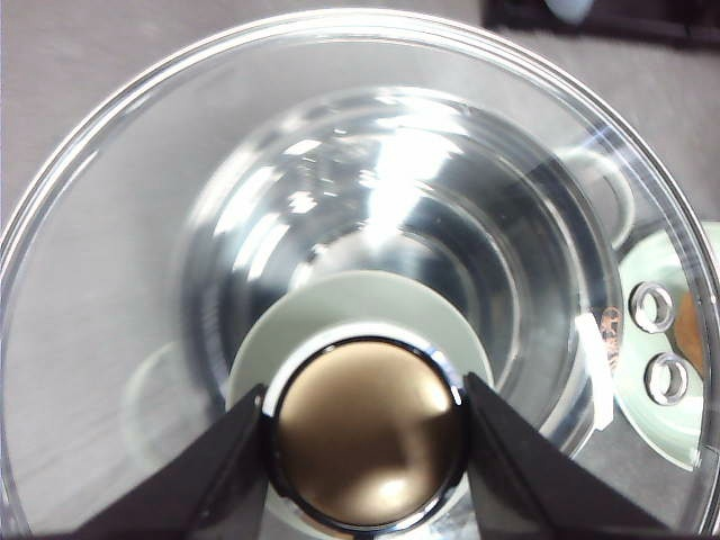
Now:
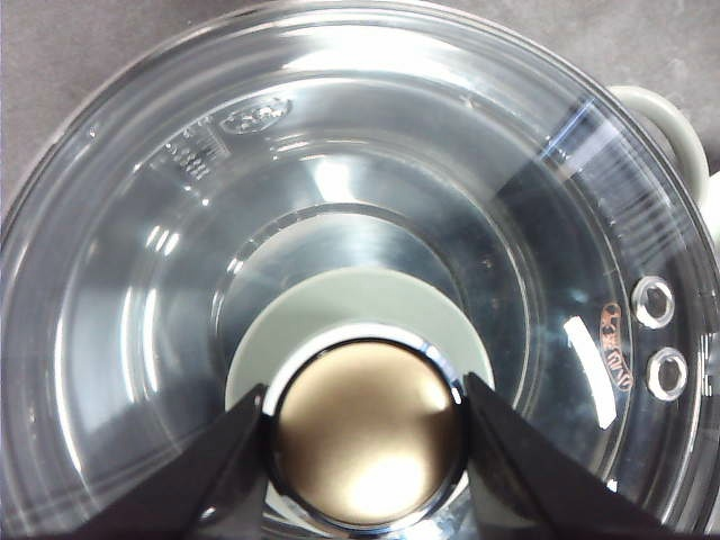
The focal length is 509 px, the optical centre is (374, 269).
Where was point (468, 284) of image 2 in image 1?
[476, 285]
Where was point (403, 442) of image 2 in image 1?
moved
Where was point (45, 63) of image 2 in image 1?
[192, 120]
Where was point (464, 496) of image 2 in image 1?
on the gripper
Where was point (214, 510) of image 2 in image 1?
on the gripper
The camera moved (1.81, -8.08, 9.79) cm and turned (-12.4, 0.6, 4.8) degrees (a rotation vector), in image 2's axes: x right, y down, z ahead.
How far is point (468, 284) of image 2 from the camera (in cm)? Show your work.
In image 1: (476, 285)
Lens distortion: small
Corrected for the turn = (476, 285) rotated by (12.4, -0.6, -4.8) degrees = (469, 165)
Shift in y = 165 - 284 = -119 px
Pixels from centre = 165 - 269 = -104 px
Depth = (focal length * move down - pixels from centre * move ahead) / shift = (509 * (-8.08) - (-104) * 9.79) / (-119) = (-4112.72 - (-1018.16)) / (-119) = -3094.56 / (-119) = 26.0 cm
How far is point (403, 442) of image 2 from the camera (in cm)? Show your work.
In image 1: it moved, so can't triangulate
Depth by eye: about 9.0 cm
